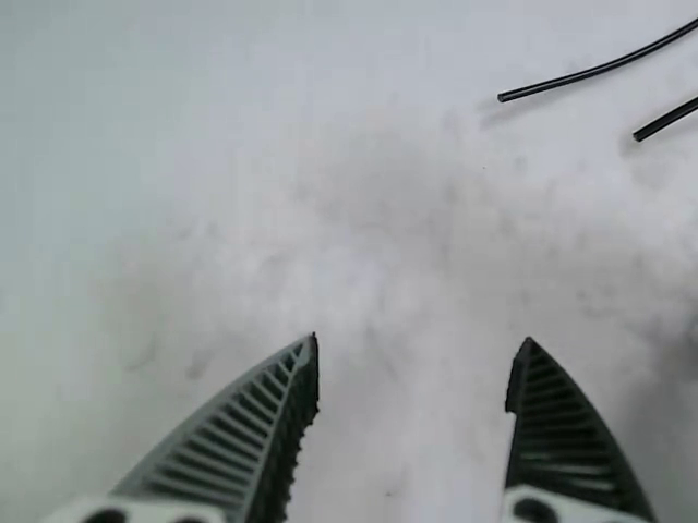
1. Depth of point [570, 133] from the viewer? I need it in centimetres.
17.0
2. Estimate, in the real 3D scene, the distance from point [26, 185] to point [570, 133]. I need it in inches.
8.4
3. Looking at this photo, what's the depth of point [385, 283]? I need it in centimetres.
16.6
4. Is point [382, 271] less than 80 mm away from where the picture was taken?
No
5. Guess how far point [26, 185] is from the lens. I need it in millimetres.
209
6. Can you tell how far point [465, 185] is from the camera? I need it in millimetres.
172
